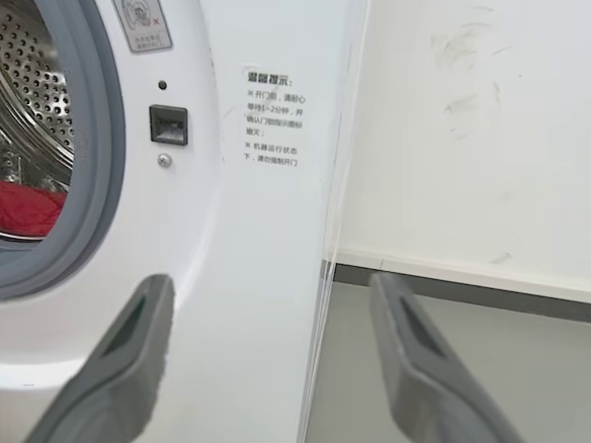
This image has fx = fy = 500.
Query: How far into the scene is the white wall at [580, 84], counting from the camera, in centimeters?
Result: Approx. 77.9 centimeters.
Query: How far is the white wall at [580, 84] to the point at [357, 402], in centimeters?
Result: Approx. 57.5 centimeters.
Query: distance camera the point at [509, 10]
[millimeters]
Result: Approx. 755 millimeters.
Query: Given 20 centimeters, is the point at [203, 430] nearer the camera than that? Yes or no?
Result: No.
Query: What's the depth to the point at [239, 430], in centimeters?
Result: Approx. 37.9 centimeters.
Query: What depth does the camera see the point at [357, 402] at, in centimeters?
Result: Approx. 73.7 centimeters.
